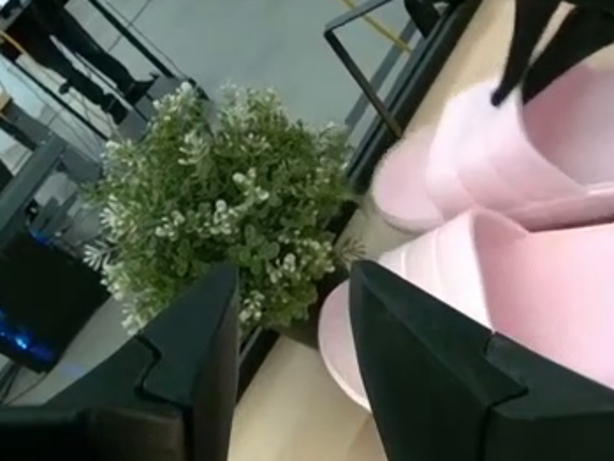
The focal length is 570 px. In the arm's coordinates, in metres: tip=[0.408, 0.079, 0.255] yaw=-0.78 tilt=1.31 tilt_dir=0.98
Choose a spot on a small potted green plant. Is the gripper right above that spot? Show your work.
Small potted green plant: pixel (217, 201)
Spot straight below the gripper: below the picture
Offset right in the picture ≈ -0.097 m
Offset up in the picture ≈ 0.180 m
Picture right, in the arm's axes = (cos(yaw), sin(yaw)) = (cos(-0.78), sin(-0.78)) = (0.711, -0.703)
Picture up, in the arm's axes = (-sin(yaw), cos(yaw)) = (0.703, 0.711)
Move = offset right · picture right + offset up · picture up = -0.097 · (0.711, -0.703) + 0.180 · (0.703, 0.711) = (0.058, 0.196) m
New position = tip + move = (0.408, 0.079) + (0.058, 0.196) = (0.466, 0.275) m
Distance to move = √(0.058² + 0.196²) = 0.204 m
Lined up (within 0.02 m)? 0.204 ≥ 0.02, so no
